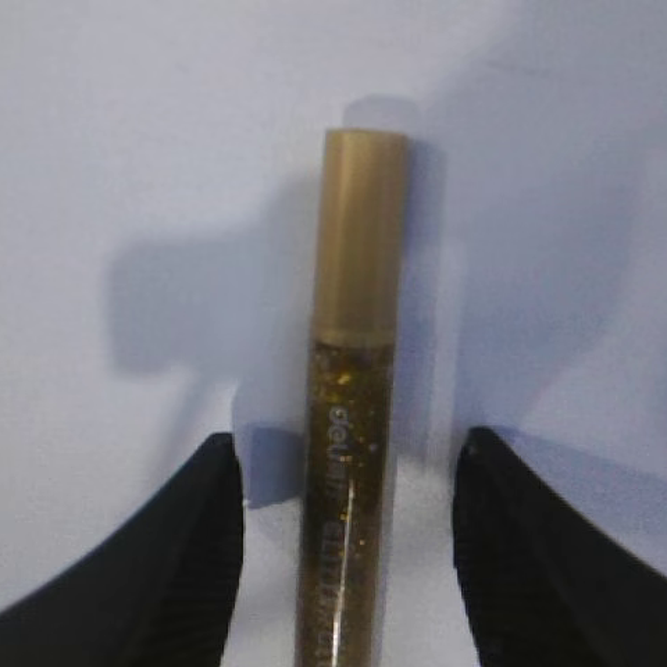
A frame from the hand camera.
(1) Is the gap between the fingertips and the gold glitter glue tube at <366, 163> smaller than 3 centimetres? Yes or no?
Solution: No
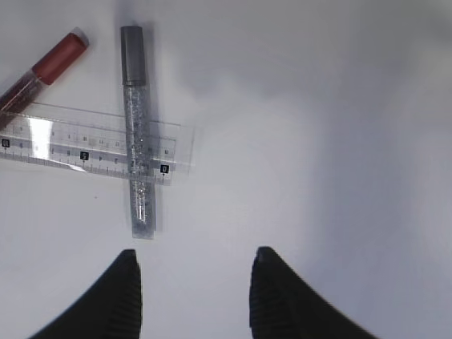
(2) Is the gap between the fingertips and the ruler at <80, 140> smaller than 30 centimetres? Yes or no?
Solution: Yes
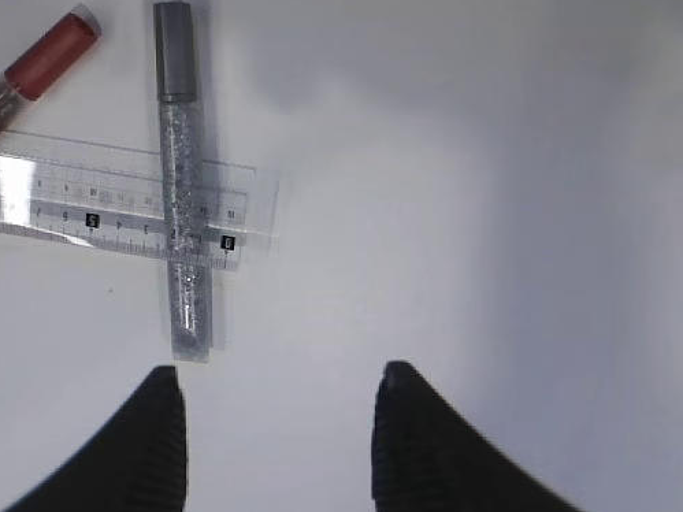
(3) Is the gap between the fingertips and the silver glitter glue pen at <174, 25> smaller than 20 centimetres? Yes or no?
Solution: Yes
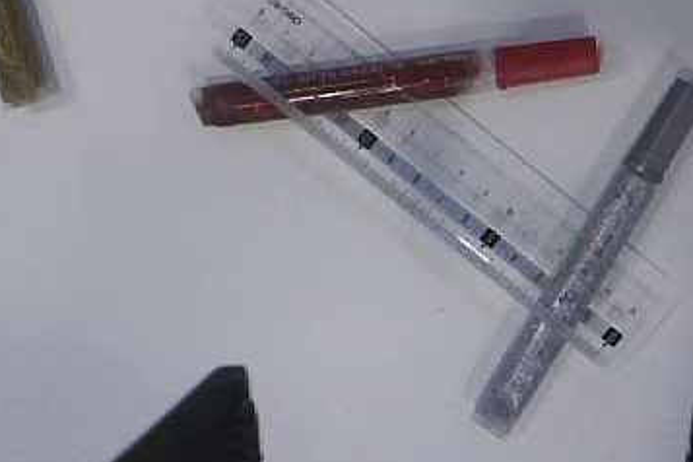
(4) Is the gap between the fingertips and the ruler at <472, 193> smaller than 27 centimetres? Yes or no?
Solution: Yes
